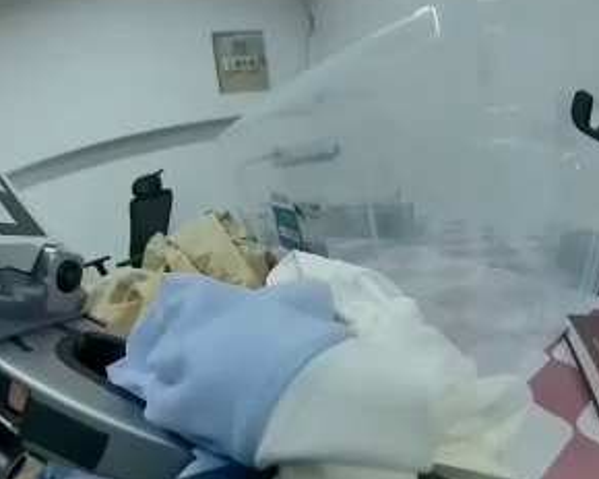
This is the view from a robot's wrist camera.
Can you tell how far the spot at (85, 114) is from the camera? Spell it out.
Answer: two hundred twenty-nine centimetres
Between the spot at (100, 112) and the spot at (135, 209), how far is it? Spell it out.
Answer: eighty-eight centimetres
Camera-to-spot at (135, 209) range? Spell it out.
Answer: two hundred thirty centimetres
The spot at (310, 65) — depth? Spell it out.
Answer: two hundred eighty-five centimetres
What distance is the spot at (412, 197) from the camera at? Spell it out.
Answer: twenty-two centimetres
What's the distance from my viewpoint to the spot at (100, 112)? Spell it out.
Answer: two hundred thirty-three centimetres
